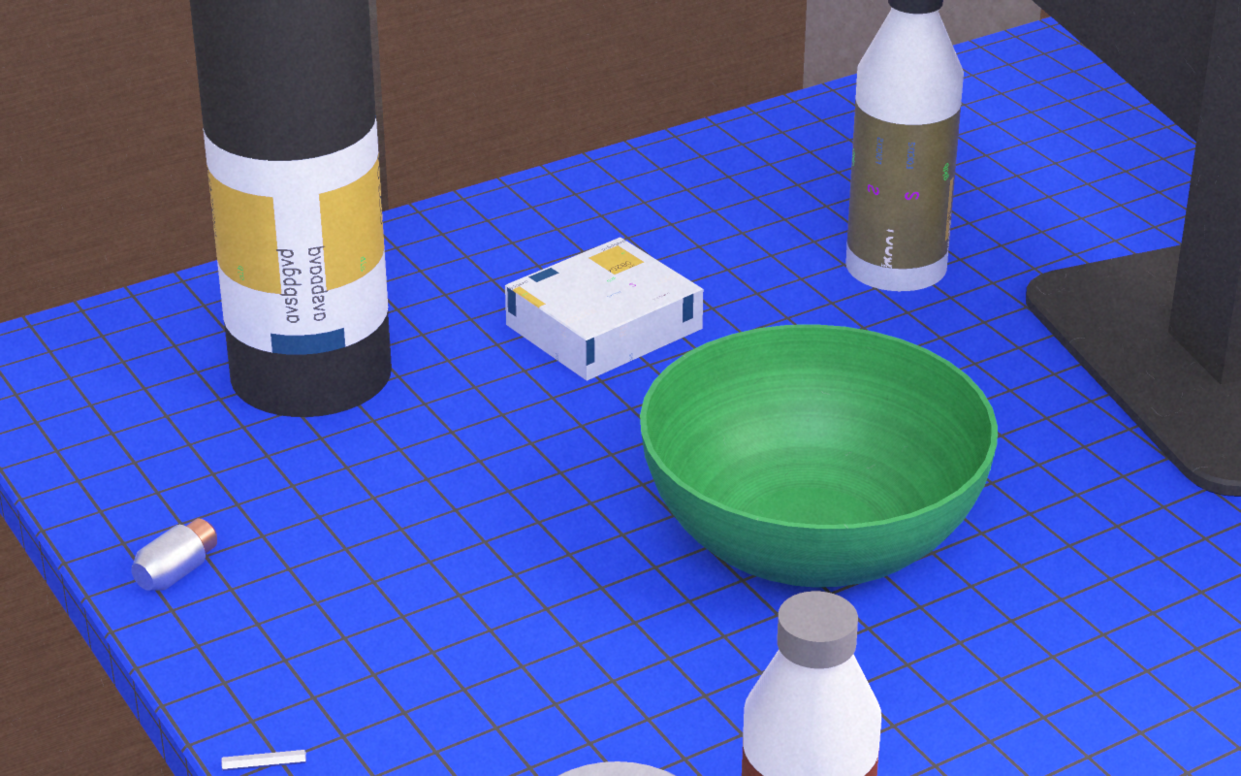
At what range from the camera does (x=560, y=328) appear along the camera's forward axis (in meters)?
1.343

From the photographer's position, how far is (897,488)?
1.245 m

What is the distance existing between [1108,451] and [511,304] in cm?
33.7

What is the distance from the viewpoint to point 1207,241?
130.6 cm

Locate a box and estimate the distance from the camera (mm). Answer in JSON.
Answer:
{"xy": [604, 307], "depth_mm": 1353}

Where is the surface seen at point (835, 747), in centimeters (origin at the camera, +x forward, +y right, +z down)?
(93.3, 8.1, 13.6)

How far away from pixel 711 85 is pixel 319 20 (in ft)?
7.932

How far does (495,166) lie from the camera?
133.12 inches

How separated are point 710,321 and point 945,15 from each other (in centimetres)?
133.1

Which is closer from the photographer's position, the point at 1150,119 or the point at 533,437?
the point at 533,437

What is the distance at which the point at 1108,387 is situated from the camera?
52.24 inches

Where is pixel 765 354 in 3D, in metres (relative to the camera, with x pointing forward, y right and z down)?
(1.263, 0.074, -0.017)

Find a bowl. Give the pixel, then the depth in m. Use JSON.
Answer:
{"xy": [817, 451], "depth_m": 1.267}

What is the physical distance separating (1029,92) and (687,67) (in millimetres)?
2031

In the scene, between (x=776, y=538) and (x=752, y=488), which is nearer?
(x=776, y=538)

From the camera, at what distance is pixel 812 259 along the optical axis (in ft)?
4.753

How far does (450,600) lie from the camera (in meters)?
1.186

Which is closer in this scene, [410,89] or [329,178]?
[329,178]

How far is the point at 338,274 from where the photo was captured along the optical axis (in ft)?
4.175
